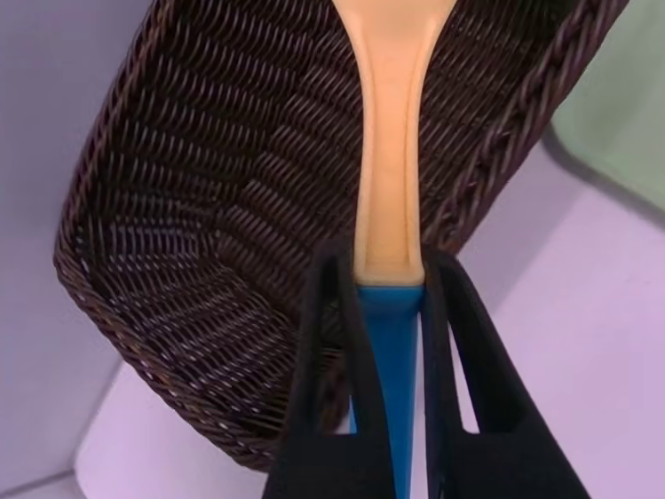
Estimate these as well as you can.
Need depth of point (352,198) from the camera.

~339 millimetres

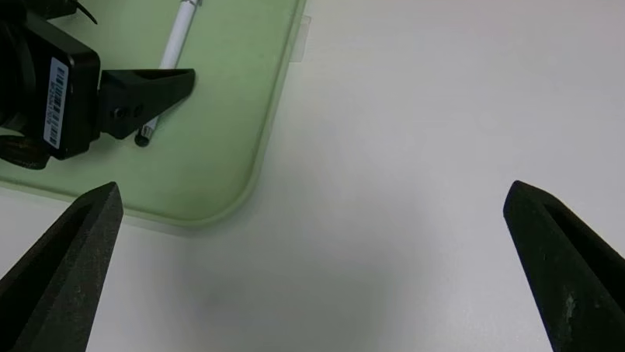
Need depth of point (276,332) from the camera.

~244 millimetres

